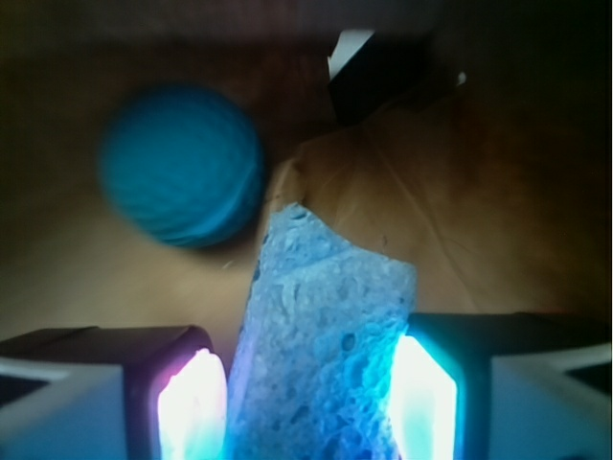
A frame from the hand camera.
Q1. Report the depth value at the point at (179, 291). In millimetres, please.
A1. 110

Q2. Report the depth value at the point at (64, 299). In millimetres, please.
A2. 105

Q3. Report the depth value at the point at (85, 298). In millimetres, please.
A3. 106

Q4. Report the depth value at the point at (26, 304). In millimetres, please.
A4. 101

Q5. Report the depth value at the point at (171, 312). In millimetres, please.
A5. 108

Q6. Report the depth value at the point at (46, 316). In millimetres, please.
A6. 103

